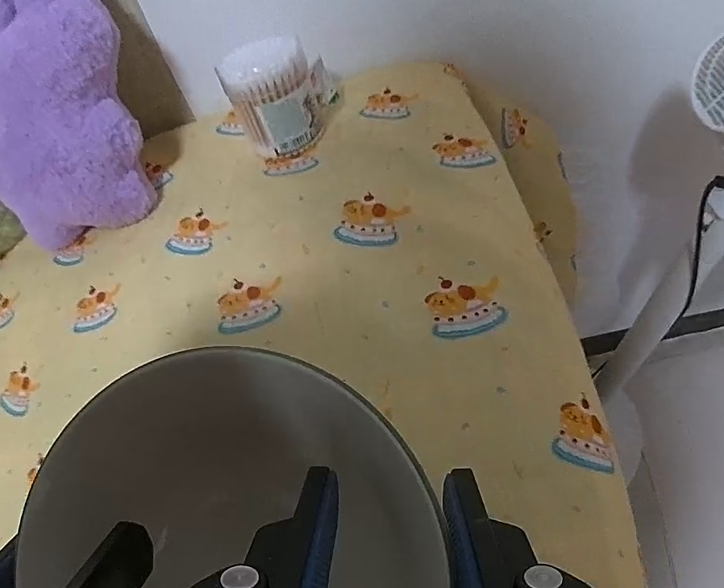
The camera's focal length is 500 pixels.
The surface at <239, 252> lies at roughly 29 cm from the camera.
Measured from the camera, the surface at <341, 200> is 30 cm away.
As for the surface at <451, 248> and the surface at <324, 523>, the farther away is the surface at <451, 248>.
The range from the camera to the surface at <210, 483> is 15 cm.
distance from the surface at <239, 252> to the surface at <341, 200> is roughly 7 cm
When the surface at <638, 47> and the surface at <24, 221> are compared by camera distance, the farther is the surface at <638, 47>.
